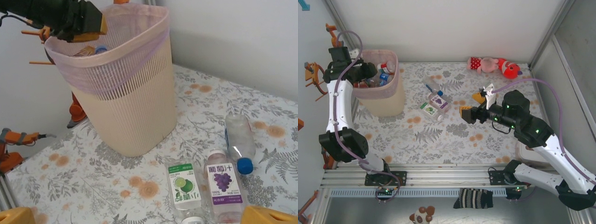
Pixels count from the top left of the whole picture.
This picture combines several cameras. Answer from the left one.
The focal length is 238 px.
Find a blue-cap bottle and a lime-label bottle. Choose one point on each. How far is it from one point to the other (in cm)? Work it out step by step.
Blue-cap bottle: pixel (239, 139), depth: about 52.1 cm
Lime-label bottle: pixel (184, 190), depth: about 47.3 cm
Offset in the image plane: about 16.6 cm
Depth offset = 52.1 - 47.3 = 4.8 cm
Distance = sqrt(offset in the image plane^2 + depth offset^2) = sqrt(16.6^2 + 4.8^2) = 17.3 cm
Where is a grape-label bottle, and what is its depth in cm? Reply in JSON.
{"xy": [223, 187], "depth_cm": 45.7}
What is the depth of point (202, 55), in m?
0.864
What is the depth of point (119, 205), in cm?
53.2
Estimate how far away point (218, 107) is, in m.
0.688
